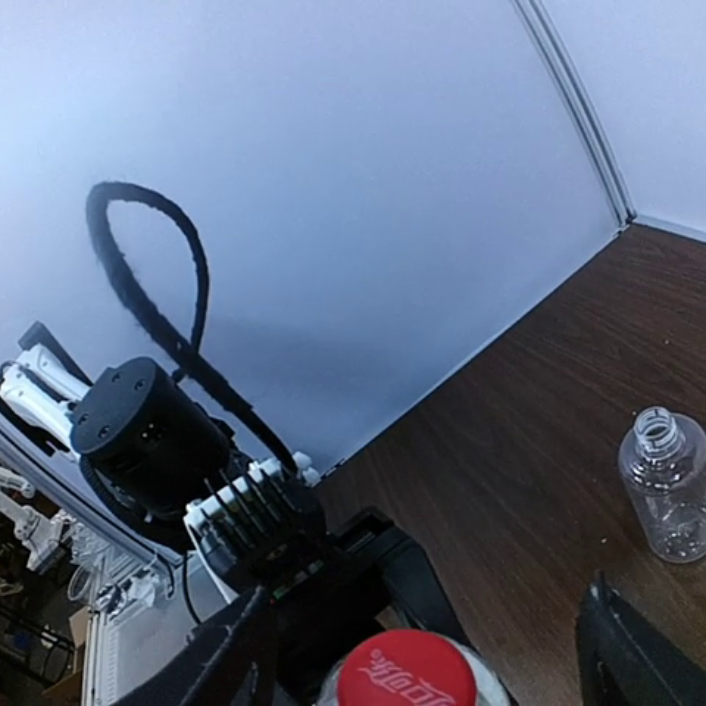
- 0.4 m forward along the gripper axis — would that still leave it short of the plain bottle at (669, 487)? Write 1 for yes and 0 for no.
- 0
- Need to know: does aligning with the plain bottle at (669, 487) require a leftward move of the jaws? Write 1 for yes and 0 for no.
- 0
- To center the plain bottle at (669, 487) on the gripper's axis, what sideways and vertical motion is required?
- right: 0.167 m, down: 0.118 m
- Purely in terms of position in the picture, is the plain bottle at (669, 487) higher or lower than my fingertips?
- higher
